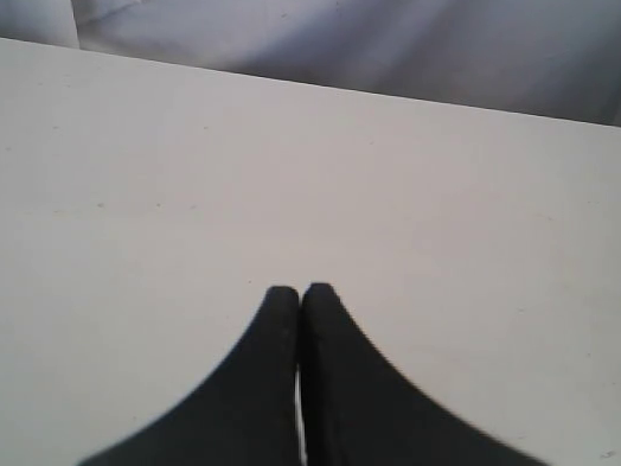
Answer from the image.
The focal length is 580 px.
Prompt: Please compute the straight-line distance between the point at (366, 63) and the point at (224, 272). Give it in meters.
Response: About 0.54 m.

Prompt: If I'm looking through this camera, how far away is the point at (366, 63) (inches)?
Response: About 33 in.

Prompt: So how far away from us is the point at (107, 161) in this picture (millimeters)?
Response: About 490 mm.

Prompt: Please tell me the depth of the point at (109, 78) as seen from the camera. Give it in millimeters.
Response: About 620 mm.

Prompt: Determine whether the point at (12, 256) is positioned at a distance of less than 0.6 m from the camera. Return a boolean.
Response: True

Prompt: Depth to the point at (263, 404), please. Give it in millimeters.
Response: About 74 mm.

